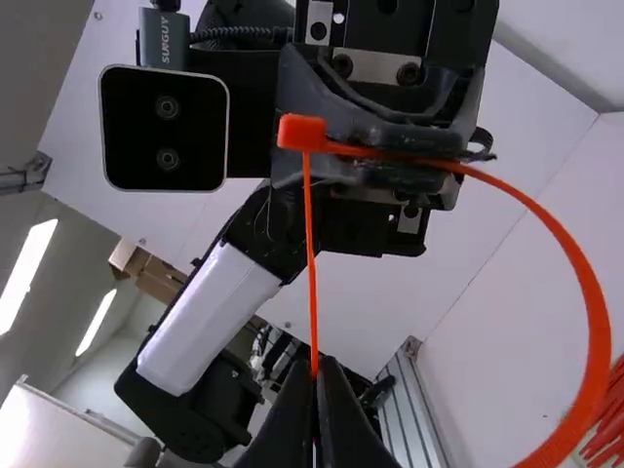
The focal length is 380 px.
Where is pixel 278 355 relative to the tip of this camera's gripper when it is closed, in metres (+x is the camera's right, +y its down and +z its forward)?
(-0.173, 0.541, 1.789)

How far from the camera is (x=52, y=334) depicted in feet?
11.191

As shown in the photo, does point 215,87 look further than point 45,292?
No

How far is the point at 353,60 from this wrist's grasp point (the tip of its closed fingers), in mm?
95

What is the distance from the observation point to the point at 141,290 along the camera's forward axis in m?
2.855

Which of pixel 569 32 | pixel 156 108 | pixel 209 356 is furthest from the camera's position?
pixel 569 32

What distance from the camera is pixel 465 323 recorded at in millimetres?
800

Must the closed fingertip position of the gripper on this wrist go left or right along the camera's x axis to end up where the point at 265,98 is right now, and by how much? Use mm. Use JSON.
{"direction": "left", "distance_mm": 19}

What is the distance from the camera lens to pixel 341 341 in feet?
3.029

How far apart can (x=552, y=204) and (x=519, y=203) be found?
0.238 ft

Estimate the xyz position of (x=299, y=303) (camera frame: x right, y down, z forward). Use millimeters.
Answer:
(-32, 153, 899)

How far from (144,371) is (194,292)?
0.098 meters

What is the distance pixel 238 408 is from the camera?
372 mm

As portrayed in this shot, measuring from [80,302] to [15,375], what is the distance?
0.760 meters

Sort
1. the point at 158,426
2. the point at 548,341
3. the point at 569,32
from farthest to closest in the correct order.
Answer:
1. the point at 569,32
2. the point at 548,341
3. the point at 158,426

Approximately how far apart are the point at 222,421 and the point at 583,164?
2.583 ft

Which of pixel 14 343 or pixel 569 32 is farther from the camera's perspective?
pixel 14 343

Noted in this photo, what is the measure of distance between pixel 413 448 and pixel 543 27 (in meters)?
0.775

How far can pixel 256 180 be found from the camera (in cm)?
82.5

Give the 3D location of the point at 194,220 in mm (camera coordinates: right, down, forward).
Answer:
(-265, -40, 854)

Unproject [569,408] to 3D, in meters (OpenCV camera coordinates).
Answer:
(0.336, 0.222, 0.496)

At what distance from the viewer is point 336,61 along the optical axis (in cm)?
11.9

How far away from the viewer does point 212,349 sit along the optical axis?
0.321 metres

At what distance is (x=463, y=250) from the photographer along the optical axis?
2.795 feet

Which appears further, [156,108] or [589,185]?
[589,185]

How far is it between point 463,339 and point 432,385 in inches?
4.54

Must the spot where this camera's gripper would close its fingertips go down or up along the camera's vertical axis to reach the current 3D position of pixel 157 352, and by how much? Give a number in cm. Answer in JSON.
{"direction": "down", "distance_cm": 6.3}
